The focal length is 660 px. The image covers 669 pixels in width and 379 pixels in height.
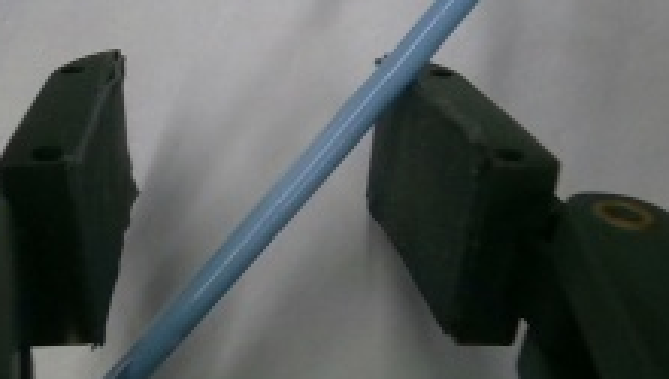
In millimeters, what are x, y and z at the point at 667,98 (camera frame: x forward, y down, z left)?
(127, -16, -57)

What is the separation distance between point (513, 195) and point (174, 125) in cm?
6.7

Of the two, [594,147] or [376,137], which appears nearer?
[376,137]

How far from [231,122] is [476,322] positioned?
0.06m

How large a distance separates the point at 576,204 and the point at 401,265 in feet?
0.15

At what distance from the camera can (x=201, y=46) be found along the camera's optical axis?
0.12 m

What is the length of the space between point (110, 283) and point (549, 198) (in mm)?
49

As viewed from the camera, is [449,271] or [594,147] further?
[594,147]

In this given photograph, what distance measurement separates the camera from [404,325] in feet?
0.36

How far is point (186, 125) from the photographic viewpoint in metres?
0.12

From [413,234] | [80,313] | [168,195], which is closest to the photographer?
[80,313]

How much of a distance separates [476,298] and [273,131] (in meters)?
0.06

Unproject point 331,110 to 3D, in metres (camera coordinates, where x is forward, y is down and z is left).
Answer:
(0.121, -0.014, 0.001)

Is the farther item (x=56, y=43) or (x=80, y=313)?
(x=56, y=43)

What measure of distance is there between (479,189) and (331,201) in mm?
48

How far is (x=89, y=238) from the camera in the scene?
2.57 inches

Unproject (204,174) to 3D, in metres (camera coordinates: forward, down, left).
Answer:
(0.115, -0.003, 0.023)

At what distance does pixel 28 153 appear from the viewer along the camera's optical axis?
60 mm

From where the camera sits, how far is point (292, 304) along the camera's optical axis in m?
0.11

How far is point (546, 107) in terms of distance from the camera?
0.12 m

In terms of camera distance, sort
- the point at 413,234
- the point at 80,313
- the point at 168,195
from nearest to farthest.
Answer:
1. the point at 80,313
2. the point at 413,234
3. the point at 168,195

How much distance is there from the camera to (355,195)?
117 millimetres

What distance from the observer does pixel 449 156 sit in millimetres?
77
